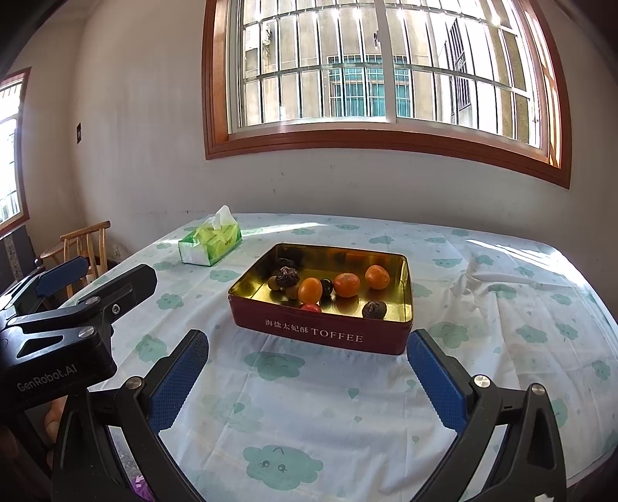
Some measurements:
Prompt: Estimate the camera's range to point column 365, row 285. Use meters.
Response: 0.392 m

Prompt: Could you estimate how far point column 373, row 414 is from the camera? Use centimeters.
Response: 19.0 cm

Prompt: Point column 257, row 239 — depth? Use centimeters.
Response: 59.9 cm

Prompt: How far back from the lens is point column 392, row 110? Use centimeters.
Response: 70.4 cm

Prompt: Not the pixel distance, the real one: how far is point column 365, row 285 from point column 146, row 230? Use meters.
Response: 1.488 m

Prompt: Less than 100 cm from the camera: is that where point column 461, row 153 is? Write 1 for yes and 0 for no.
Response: 1

